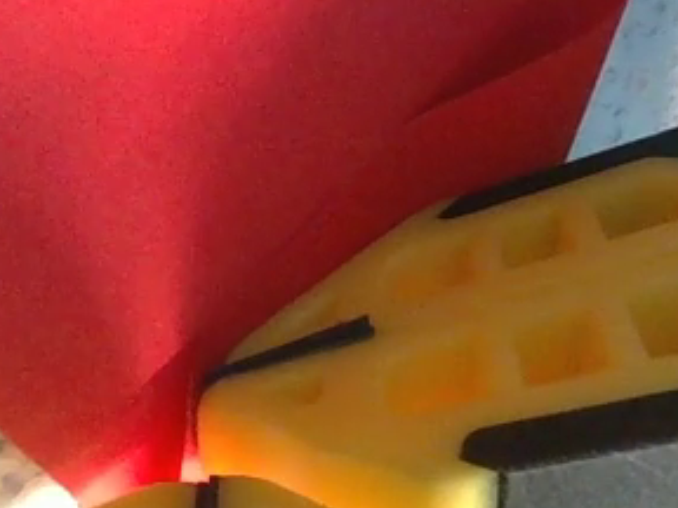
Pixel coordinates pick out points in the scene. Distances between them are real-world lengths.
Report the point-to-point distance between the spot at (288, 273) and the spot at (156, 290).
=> About 19mm apart.
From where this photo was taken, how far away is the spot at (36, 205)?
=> It's 82mm away.
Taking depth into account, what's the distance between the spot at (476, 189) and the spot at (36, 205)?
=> Straight line: 63mm.
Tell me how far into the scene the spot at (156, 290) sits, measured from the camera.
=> About 96mm from the camera.
